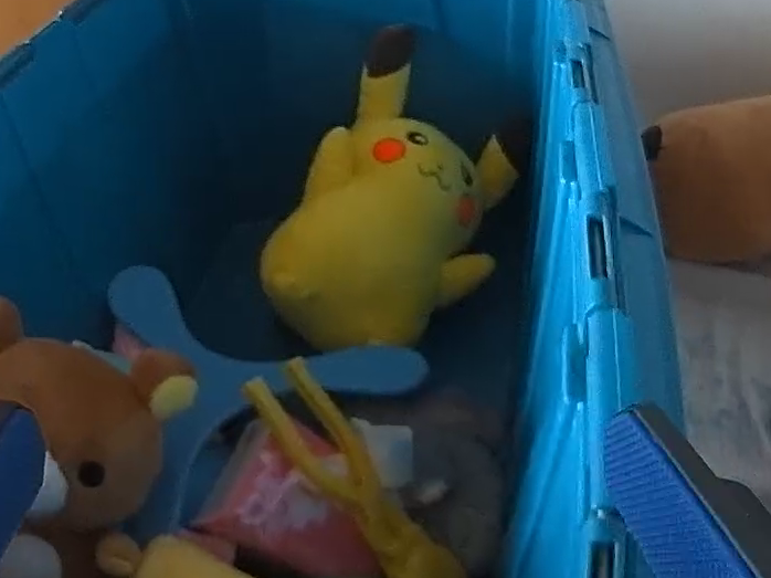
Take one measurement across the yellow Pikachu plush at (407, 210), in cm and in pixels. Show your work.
Physical size ≈ 14.4 cm
Edge pixels: (312, 161), (469, 243)
Size in pixels = sqrt((469 - 312)^2 + (243 - 161)^2) = 177 px
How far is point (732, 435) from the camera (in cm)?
43.1
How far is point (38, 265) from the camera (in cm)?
46.2
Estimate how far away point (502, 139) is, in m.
0.595
